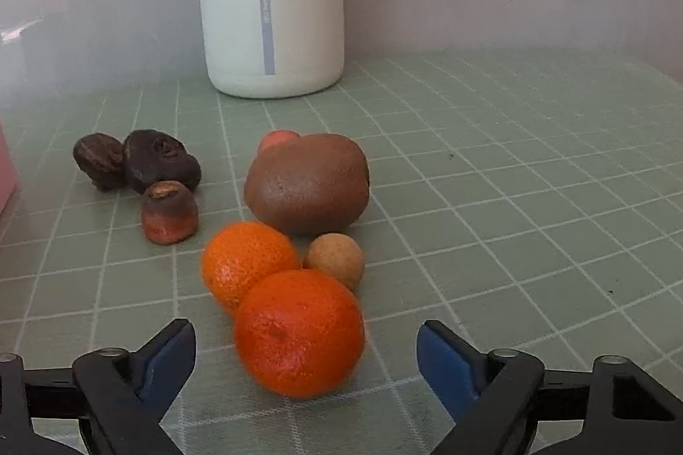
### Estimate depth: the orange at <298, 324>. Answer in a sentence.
The distance from the camera to the orange at <298, 324> comes out to 14.5 cm.

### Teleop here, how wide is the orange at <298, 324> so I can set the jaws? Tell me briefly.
The orange at <298, 324> measures 4.1 cm across.

